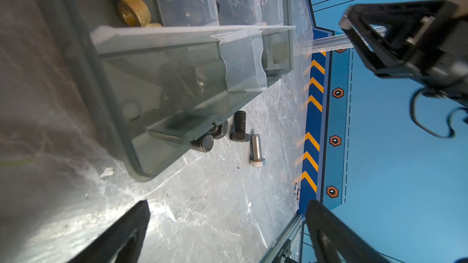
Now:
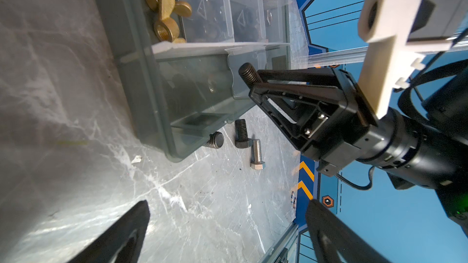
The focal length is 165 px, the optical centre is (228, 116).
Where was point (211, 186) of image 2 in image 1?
[205, 190]
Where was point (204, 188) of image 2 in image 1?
[196, 193]
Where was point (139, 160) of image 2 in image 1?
[111, 173]
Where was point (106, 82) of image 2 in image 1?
[55, 83]
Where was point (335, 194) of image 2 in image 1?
[339, 184]
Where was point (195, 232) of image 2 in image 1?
[187, 241]
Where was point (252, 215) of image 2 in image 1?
[252, 213]
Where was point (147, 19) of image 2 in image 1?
[111, 2]
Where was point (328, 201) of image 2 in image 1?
[332, 191]
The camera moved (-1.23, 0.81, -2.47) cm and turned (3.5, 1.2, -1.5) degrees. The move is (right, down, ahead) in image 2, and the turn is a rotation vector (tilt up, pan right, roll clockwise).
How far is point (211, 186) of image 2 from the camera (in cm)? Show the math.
Match in image 1: (205, 190)
Lens distortion: small
With the camera's turn undone = (205, 190) rotated by (-3.5, -1.2, 1.5) degrees = (199, 202)
Shift in y = 202 − 186 = 16 px
Pixels from centre = 202 − 116 = 86 px
Depth = (focal length × move down − pixels from centre × move ahead) ÷ shift = (165 × 0.81 − 86 × (-2.47)) ÷ 16 = (133.65 − (-212.42)) ÷ 16 = 346.07 ÷ 16 = 21.6 cm
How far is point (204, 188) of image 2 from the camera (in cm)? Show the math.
Match in image 1: (196, 193)
Lens distortion: small
With the camera's turn undone = (196, 193) rotated by (-3.5, -1.2, 1.5) degrees = (189, 205)
Shift in y = 205 − 188 = 17 px
Pixels from centre = 205 − 116 = 89 px
Depth = (focal length × move down − pixels from centre × move ahead) ÷ shift = (165 × 0.81 − 89 × (-2.47)) ÷ 17 = (133.65 − (-219.83)) ÷ 17 = 353.48 ÷ 17 = 20.8 cm
